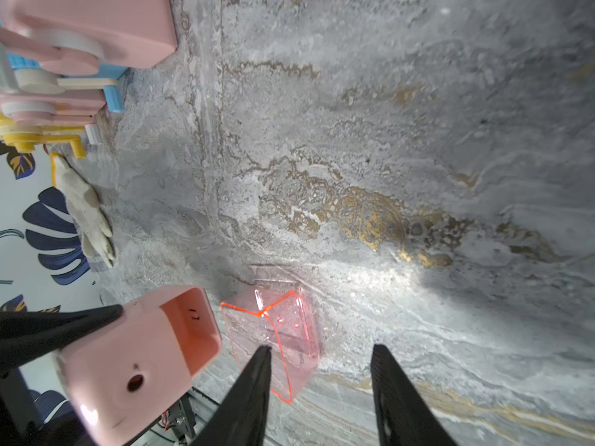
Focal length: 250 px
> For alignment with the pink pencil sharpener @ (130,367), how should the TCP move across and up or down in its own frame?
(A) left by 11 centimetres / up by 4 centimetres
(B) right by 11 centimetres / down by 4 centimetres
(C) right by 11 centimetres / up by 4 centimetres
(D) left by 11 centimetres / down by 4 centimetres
(D) left by 11 centimetres / down by 4 centimetres
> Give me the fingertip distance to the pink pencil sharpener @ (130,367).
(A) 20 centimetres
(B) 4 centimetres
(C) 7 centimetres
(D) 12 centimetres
(D) 12 centimetres
